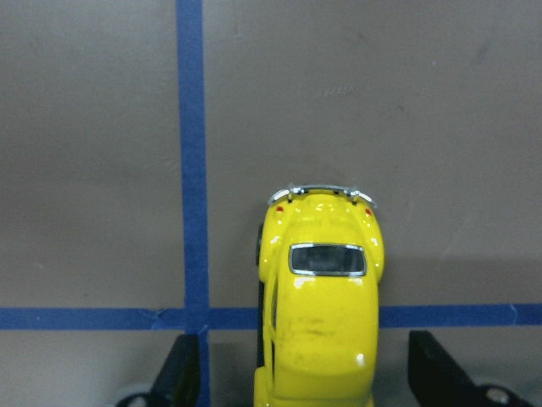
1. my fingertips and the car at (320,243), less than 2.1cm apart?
No
